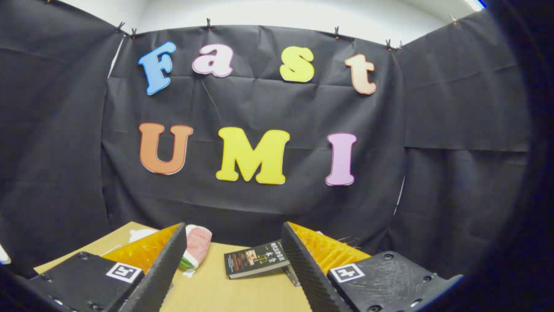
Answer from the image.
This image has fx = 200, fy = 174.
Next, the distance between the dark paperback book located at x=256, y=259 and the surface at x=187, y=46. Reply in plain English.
The estimated distance from the surface at x=187, y=46 to the dark paperback book located at x=256, y=259 is 138.1 cm.
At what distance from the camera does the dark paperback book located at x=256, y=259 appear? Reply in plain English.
From the lens, the dark paperback book located at x=256, y=259 is about 66.2 cm away.
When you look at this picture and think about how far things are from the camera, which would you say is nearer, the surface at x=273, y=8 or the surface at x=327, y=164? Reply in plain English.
Comparing the surface at x=273, y=8 and the surface at x=327, y=164, the smaller distance from the camera belongs to the surface at x=327, y=164.
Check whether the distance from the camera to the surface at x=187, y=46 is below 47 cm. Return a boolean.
False
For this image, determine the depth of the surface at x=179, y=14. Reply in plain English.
The surface at x=179, y=14 has a depth from the camera of 133.0 cm.
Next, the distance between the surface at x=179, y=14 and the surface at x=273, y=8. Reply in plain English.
The distance of the surface at x=179, y=14 from the surface at x=273, y=8 is about 100.2 cm.
